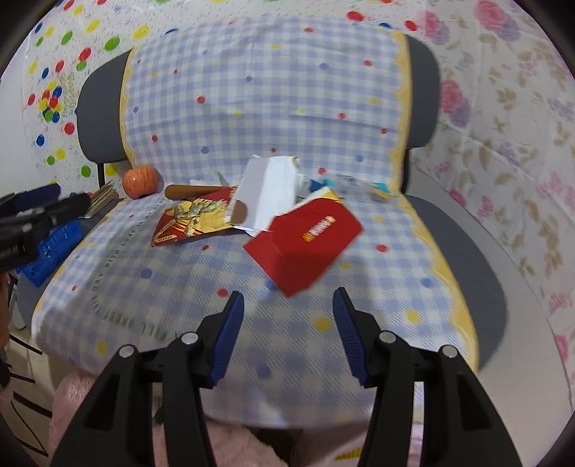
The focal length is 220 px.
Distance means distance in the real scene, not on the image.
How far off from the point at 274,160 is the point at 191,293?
0.636 ft

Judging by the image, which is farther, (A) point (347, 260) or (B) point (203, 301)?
(A) point (347, 260)

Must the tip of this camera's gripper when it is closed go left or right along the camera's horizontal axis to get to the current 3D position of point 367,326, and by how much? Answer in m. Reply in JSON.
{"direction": "right", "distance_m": 0.033}

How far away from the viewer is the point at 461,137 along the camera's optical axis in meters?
0.40

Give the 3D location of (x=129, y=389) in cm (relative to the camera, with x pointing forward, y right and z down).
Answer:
(4.4, -4.9, 4.6)

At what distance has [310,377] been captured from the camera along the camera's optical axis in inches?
5.88

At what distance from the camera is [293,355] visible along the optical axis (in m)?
0.16

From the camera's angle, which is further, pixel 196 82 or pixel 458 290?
pixel 196 82

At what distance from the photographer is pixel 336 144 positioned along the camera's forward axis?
370mm

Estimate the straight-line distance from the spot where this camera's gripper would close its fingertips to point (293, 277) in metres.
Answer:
0.08

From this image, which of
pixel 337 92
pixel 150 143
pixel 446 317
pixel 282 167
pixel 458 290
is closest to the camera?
pixel 446 317

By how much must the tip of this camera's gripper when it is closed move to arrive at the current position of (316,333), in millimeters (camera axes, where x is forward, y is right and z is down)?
(47, 24, 40)

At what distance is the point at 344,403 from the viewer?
0.14 metres

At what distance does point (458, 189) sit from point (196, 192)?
62.8cm

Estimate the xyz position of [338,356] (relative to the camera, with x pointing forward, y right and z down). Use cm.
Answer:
(16.0, 4.2, 9.2)

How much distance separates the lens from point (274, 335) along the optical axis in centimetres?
17.3

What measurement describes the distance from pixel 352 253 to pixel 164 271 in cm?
21.4

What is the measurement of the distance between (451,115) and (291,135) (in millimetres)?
479

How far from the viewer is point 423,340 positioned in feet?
0.53

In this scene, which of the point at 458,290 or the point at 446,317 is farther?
the point at 458,290

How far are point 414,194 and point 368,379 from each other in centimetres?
75.9

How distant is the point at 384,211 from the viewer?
33.0 centimetres

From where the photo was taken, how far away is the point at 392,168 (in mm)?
384

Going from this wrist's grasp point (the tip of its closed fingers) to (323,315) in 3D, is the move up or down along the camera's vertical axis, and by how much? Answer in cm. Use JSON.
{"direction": "down", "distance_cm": 2.9}

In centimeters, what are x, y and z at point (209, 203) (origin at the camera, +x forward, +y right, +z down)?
(26.6, -9.8, -4.9)

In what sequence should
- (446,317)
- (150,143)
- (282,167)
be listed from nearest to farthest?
(446,317) < (282,167) < (150,143)

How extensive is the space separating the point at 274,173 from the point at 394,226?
0.613ft
